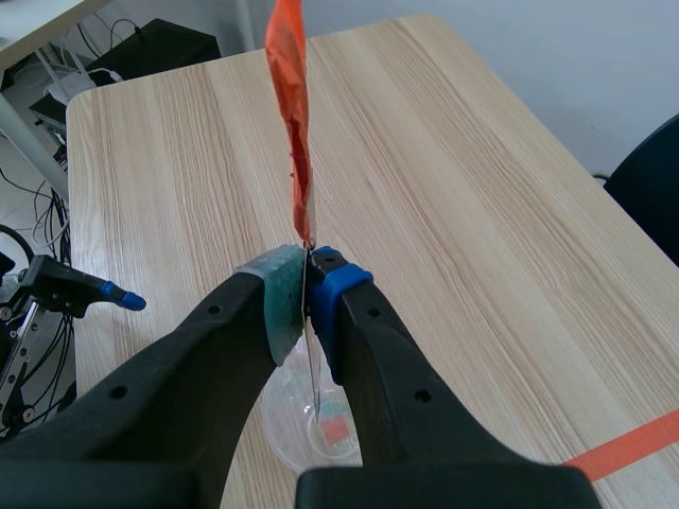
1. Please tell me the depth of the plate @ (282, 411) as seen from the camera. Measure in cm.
37 cm.
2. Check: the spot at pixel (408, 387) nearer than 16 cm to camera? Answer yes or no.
Yes.
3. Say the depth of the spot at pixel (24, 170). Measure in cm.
159 cm.
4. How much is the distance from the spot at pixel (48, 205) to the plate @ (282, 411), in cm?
154 cm.
